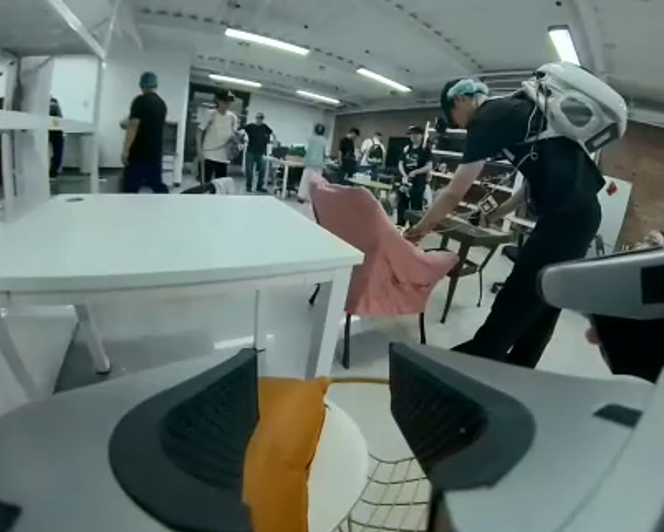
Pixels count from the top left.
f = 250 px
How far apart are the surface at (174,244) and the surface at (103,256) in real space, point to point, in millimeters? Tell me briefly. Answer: About 130 millimetres apart.
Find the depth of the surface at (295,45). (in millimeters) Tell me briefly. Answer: The depth is 2636 millimetres.
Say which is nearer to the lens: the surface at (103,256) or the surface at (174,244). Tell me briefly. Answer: The surface at (103,256), I think.
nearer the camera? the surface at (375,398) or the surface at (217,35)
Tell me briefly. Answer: Pretty sure it's the surface at (375,398).
